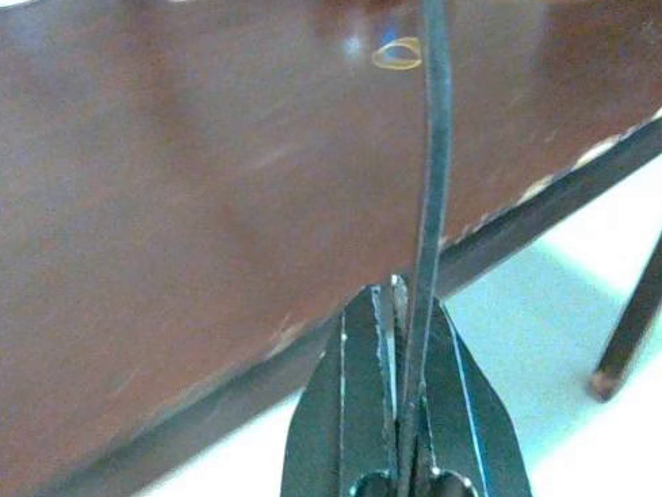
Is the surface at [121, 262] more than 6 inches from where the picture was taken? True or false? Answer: true
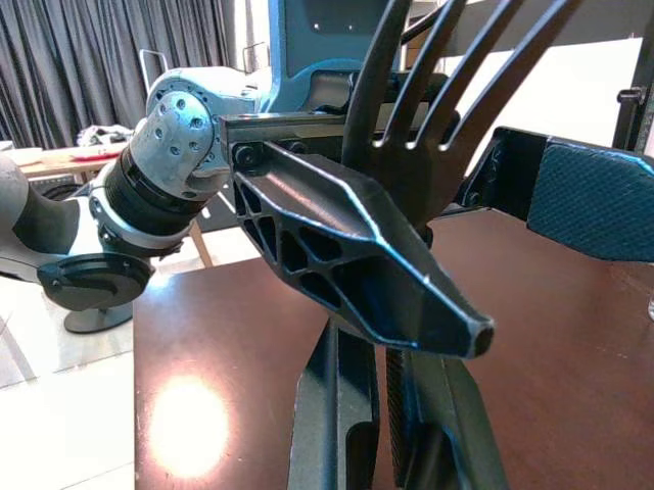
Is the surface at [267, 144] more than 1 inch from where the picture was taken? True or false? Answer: true
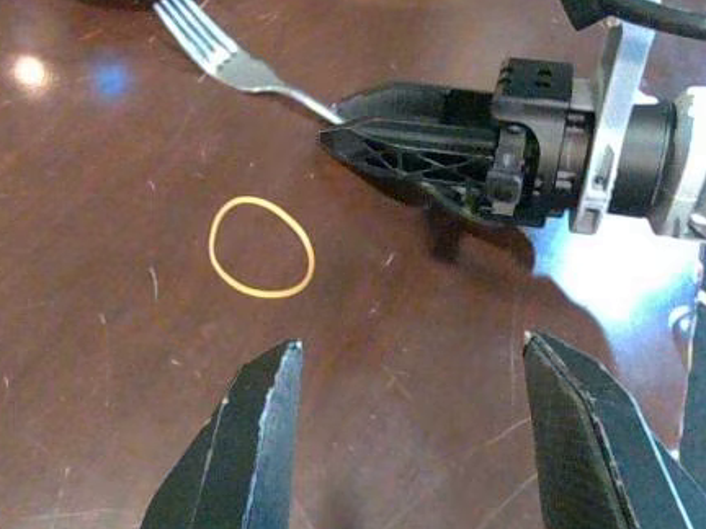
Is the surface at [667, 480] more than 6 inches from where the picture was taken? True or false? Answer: false
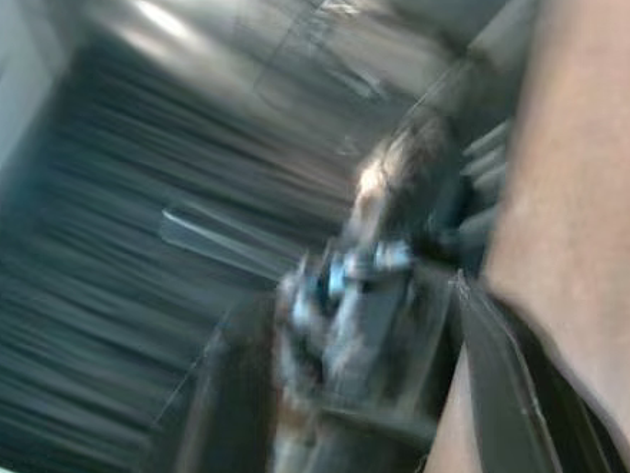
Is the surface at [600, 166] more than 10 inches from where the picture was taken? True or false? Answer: true
